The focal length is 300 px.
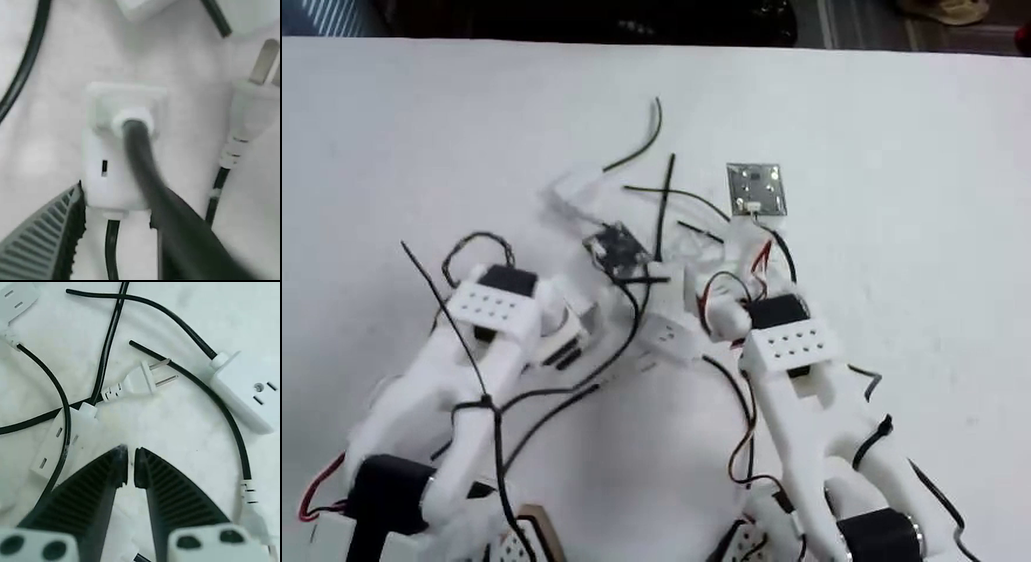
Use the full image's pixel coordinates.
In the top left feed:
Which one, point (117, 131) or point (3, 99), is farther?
point (3, 99)

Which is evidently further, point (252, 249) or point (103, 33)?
point (252, 249)

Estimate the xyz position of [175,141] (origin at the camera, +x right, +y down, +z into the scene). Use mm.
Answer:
(16, 1, 138)

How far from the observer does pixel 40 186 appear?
0.15 m

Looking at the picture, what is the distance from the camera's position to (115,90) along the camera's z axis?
0.337 ft

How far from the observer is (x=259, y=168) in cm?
14.1

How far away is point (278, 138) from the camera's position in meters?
0.14

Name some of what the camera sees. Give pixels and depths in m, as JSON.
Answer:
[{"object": "white socket block", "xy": [116, 170], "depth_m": 0.105}]

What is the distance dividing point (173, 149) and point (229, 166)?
0.086 ft

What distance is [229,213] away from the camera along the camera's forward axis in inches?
5.84

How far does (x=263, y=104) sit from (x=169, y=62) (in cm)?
4.3

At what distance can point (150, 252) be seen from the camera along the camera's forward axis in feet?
0.51

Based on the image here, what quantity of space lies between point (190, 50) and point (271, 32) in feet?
0.10

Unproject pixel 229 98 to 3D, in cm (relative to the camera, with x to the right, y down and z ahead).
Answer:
(3.7, -1.8, 13.2)

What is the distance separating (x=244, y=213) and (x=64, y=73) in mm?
105

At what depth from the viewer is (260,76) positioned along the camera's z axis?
130 mm

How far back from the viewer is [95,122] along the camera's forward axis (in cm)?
10.1

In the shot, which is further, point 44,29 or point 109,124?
point 44,29
